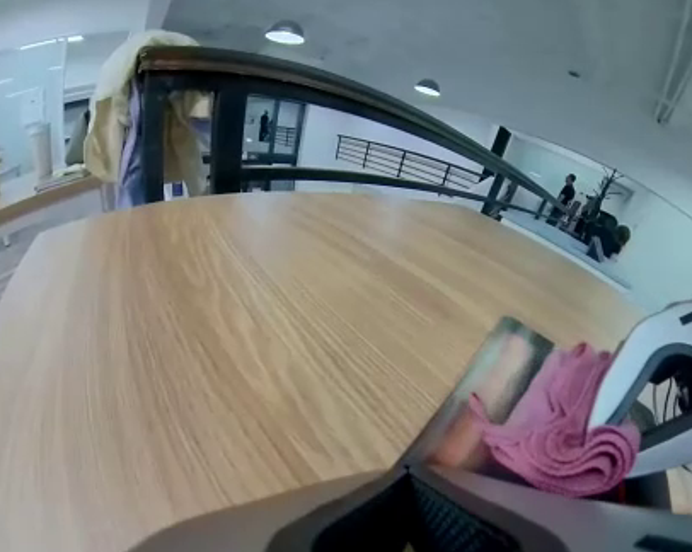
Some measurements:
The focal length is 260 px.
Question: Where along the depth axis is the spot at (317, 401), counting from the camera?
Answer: Roughly 12.6 centimetres.

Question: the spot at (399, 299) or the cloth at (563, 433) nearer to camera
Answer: Looks like the cloth at (563, 433).

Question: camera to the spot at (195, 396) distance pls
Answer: 11.8 centimetres from the camera.

